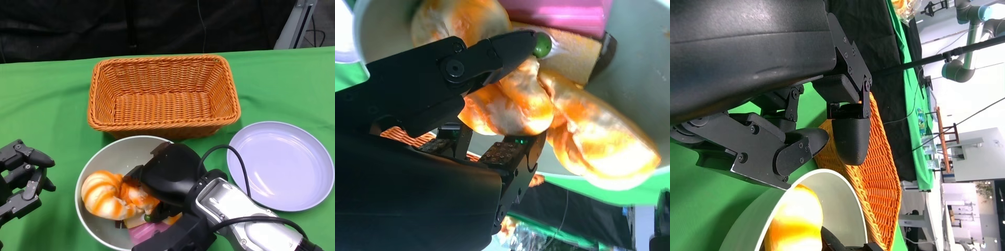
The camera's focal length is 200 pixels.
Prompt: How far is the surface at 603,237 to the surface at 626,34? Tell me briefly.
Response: Around 102.3 centimeters, point to point.

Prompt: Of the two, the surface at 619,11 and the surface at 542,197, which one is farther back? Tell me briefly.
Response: The surface at 542,197 is further away.

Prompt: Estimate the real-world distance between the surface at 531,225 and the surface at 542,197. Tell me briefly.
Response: Around 12.9 centimeters.

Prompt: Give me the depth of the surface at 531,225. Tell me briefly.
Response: 90.1 centimeters, roughly.

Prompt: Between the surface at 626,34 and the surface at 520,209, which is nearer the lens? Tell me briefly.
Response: It's the surface at 626,34.

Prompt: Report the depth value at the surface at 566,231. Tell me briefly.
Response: Roughly 88.8 centimeters.

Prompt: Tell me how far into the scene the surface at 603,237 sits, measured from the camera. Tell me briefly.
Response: 91.6 centimeters or so.

